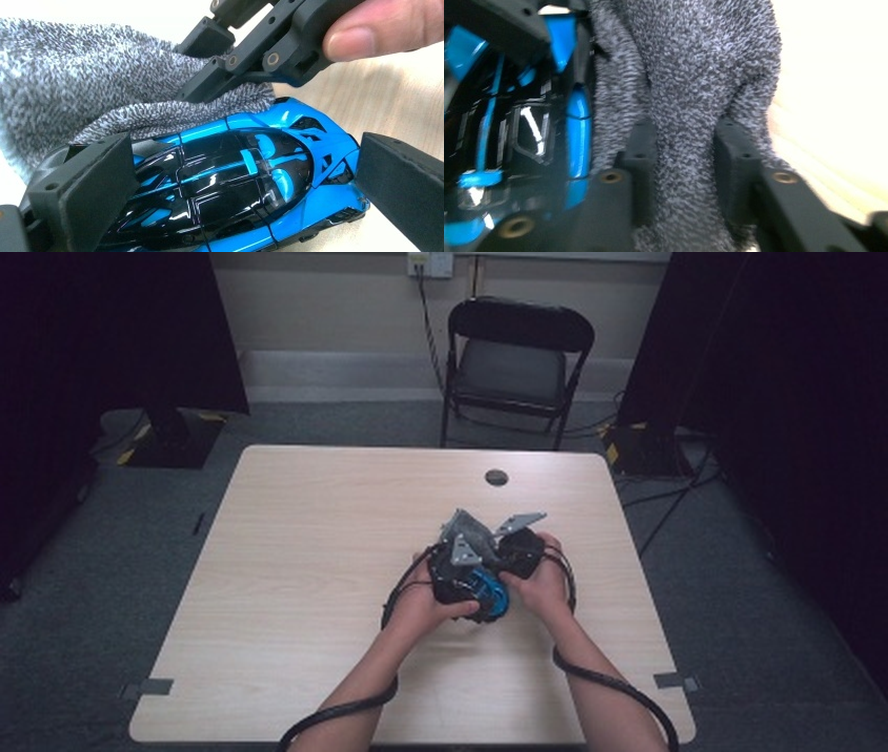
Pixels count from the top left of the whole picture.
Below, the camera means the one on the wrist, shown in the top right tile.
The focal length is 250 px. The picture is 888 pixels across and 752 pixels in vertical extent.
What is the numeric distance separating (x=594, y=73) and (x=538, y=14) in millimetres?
30

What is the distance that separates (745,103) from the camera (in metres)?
0.095

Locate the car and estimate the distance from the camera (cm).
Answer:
(495, 136), 8.6 cm

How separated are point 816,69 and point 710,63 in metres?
0.088

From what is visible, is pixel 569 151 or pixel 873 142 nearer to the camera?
pixel 569 151

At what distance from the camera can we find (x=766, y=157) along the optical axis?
0.092m

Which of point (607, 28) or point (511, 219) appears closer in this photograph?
point (511, 219)

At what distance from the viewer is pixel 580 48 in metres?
0.106

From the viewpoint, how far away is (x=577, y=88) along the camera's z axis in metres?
0.100

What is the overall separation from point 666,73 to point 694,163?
0.112 feet

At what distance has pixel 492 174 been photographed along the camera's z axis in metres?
0.082

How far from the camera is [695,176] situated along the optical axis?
0.085 metres

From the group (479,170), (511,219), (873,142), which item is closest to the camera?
(511,219)

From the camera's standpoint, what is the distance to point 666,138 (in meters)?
0.088

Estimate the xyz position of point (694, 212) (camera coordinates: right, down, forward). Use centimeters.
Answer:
(0.9, 2.9, 8.3)

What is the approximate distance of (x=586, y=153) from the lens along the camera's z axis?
0.281ft

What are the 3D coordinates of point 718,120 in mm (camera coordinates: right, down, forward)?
(20, -2, 92)

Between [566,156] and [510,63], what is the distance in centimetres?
4.5
